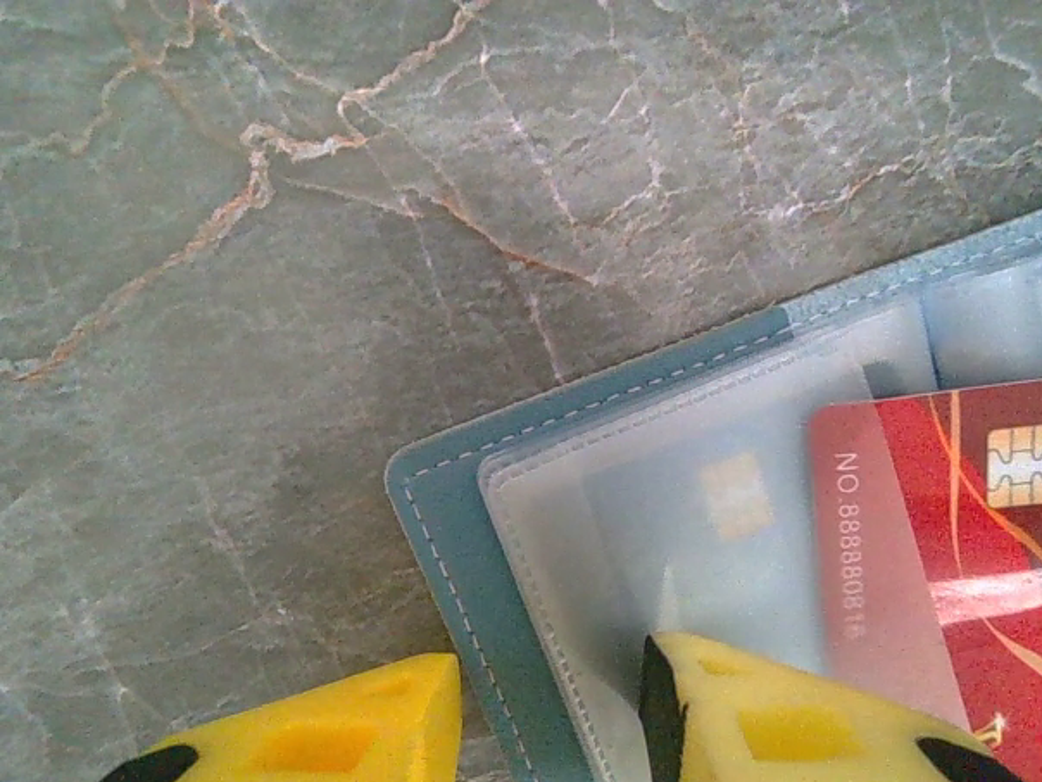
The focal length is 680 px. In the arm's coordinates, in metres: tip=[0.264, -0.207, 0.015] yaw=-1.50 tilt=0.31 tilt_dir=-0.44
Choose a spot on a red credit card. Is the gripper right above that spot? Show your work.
Red credit card: at (960, 499)
Going straight down, the gripper lands at: (550, 660)
Gap right in the image: about 0.055 m
Gap up in the image: about 0.022 m
Image right, in the arm's axes = (cos(yaw), sin(yaw)) = (cos(-1.50), sin(-1.50)) = (0.071, -0.997)
Image up, in the arm's axes = (-sin(yaw), cos(yaw)) = (0.997, 0.071)
Move = gap right * image right + gap up * image up = 0.055 * (0.071, -0.997) + 0.022 * (0.997, 0.071) = (0.026, -0.053) m
Goal = tip + move = (0.264, -0.207) + (0.026, -0.053) = (0.290, -0.260) m
Length of the move = sqrt(0.026^2 + (-0.053)^2) = 0.059 m
Lined up (within 0.02 m)? 0.059 >= 0.02, so no
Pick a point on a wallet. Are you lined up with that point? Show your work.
Wallet: at (627, 504)
Going straight down, the gripper lands at: (550, 660)
Gap right in the image: about 0.011 m
Gap up in the image: about 0.022 m
Image right, in the arm's axes = (cos(yaw), sin(yaw)) = (cos(-1.50), sin(-1.50)) = (0.071, -0.997)
Image up, in the arm's axes = (-sin(yaw), cos(yaw)) = (0.997, 0.071)
Move = gap right * image right + gap up * image up = 0.011 * (0.071, -0.997) + 0.022 * (0.997, 0.071) = (0.023, -0.009) m
Goal = tip + move = (0.264, -0.207) + (0.023, -0.009) = (0.287, -0.216) m
Length of the move = sqrt(0.023^2 + (-0.009)^2) = 0.025 m
Lined up (within 0.02 m)? 0.025 >= 0.02, so no
